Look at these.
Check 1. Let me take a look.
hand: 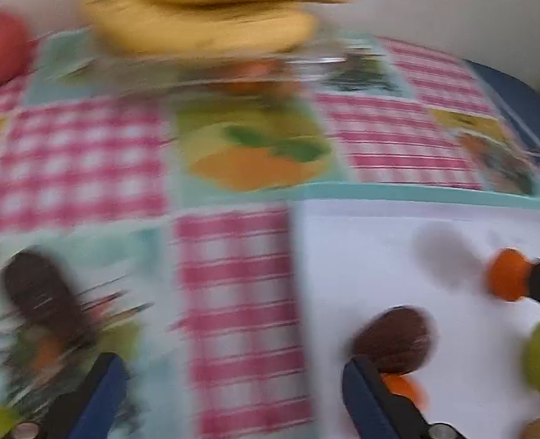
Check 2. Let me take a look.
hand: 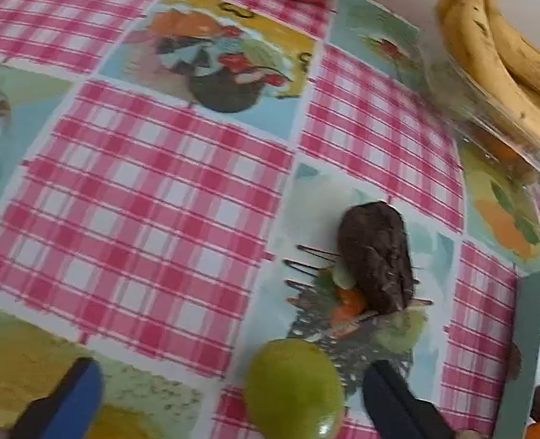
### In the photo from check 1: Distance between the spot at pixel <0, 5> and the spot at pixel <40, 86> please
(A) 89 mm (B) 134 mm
B

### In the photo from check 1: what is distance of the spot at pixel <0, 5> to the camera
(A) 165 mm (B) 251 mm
B

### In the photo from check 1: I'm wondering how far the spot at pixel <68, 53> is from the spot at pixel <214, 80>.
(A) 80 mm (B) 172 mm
B

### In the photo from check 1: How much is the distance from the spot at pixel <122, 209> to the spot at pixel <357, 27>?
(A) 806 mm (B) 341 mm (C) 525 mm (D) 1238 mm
B

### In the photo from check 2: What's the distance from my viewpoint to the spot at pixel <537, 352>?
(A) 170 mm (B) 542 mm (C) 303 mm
A

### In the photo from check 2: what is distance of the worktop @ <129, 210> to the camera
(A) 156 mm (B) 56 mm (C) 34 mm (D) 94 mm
A

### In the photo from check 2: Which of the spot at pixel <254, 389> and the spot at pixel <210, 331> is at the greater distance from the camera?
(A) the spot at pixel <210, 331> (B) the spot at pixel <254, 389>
A

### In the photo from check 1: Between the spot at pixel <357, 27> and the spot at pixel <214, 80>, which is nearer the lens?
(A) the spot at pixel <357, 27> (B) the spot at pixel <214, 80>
B

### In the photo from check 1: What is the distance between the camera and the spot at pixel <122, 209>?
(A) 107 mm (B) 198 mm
B

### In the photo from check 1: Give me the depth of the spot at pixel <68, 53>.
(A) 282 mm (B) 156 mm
A

